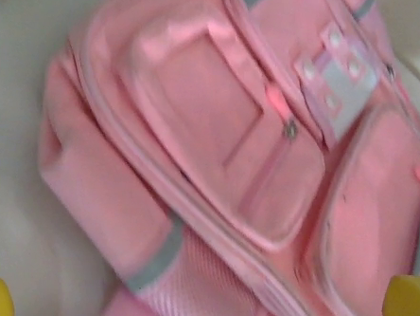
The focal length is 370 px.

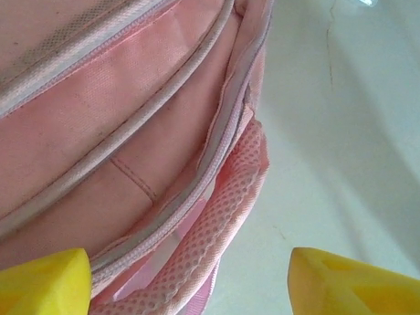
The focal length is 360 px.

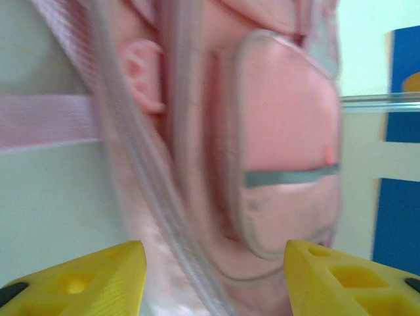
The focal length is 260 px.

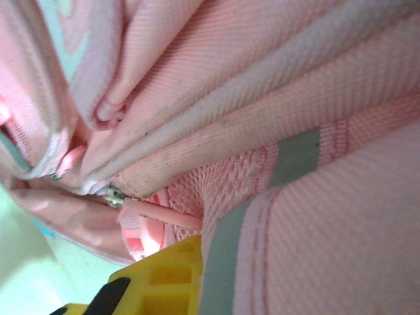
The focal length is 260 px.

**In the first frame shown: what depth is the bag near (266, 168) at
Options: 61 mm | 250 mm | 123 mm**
250 mm

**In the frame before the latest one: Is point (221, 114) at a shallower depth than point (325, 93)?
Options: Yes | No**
Yes

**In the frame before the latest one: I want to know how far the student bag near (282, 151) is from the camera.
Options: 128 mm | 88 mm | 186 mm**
186 mm

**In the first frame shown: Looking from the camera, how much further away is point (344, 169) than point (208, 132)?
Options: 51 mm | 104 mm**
51 mm

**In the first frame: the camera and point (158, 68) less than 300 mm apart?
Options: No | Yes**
Yes

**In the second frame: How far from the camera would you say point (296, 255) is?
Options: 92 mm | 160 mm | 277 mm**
92 mm

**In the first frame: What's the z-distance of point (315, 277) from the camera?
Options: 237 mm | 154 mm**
237 mm

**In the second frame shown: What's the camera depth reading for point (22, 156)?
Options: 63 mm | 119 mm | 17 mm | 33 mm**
119 mm

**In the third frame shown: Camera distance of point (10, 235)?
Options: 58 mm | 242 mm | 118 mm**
118 mm

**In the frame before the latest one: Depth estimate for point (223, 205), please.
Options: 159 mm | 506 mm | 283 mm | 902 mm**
159 mm

